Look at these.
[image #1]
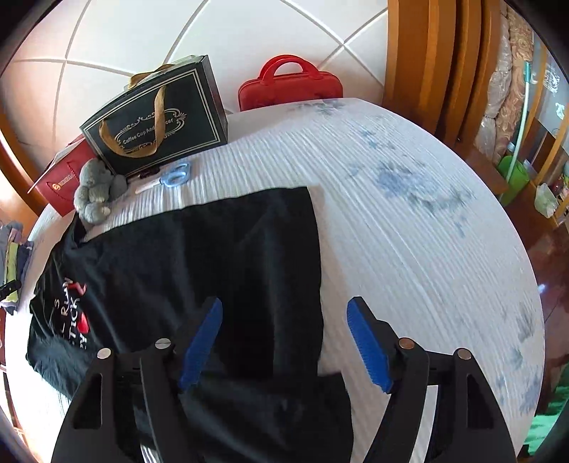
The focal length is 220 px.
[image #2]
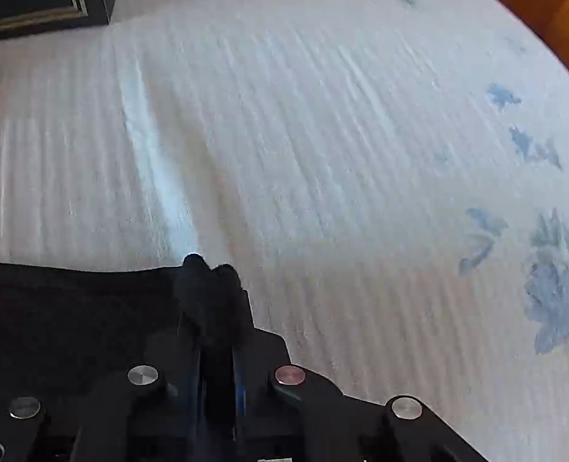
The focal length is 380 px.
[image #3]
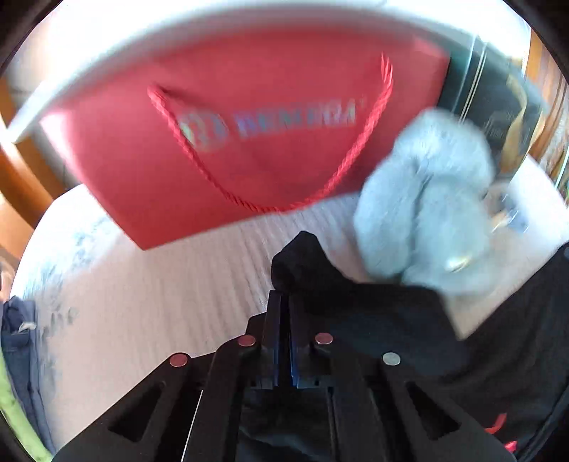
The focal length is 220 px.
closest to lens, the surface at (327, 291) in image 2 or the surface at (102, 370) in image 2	the surface at (102, 370) in image 2
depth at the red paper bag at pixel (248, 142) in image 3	0.121 m
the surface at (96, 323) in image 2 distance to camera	0.127 m
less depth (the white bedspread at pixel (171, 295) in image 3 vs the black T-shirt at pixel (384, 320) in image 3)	the black T-shirt
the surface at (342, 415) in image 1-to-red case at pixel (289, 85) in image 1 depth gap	0.326 m
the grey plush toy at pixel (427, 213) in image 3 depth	0.107 m
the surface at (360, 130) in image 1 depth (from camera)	0.370 m
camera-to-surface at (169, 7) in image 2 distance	0.205 m
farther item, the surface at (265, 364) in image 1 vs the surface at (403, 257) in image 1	the surface at (403, 257) in image 1
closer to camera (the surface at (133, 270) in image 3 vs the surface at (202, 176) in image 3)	the surface at (202, 176) in image 3
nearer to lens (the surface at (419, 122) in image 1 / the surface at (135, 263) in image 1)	the surface at (135, 263) in image 1
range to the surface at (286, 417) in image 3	0.089 m
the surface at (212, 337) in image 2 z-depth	0.099 m
